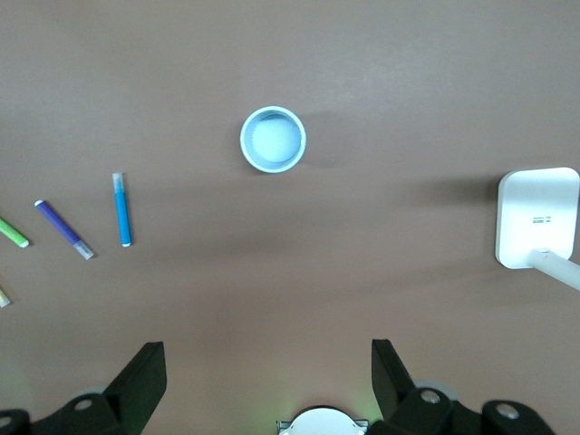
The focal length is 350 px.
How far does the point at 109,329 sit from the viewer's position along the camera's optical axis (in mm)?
685

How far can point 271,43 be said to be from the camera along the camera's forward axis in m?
0.539

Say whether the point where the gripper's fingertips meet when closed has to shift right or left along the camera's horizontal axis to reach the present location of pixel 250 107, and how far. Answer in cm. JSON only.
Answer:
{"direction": "left", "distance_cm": 5.6}

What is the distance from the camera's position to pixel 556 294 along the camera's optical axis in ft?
2.041

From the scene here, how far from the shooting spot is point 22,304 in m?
0.679

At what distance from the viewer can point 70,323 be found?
68.5 centimetres

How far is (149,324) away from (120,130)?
0.366m

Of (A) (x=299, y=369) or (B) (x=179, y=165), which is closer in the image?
(B) (x=179, y=165)

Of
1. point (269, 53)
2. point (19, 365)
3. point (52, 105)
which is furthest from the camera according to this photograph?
point (19, 365)

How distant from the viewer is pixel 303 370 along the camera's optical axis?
2.259 feet

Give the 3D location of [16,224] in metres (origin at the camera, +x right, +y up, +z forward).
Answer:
(-0.504, -0.010, 0.636)

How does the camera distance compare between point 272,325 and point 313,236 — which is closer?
point 313,236

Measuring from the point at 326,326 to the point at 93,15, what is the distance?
0.651 metres

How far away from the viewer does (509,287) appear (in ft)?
2.045

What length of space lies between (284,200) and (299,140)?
107 mm

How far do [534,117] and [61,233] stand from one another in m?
0.823

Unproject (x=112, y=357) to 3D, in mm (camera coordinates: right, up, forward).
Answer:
(-362, -280, 702)

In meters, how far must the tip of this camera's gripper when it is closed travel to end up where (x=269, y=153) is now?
0.441

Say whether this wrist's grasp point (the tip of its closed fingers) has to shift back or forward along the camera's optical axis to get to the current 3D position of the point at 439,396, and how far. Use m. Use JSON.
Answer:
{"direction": "back", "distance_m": 0.061}

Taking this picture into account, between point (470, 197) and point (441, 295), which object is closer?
point (470, 197)

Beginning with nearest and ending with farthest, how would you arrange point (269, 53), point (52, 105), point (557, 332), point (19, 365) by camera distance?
point (269, 53), point (52, 105), point (557, 332), point (19, 365)

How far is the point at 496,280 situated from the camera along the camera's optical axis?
0.621 meters

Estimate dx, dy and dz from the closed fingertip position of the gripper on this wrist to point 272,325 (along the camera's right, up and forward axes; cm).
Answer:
(-2.7, -14.3, 50.2)

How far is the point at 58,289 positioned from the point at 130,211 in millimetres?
225

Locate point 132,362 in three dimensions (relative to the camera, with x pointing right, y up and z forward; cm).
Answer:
(-5.9, -5.3, 12.9)

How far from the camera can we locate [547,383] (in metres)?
0.670

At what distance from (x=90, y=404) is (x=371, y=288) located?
1.888 ft
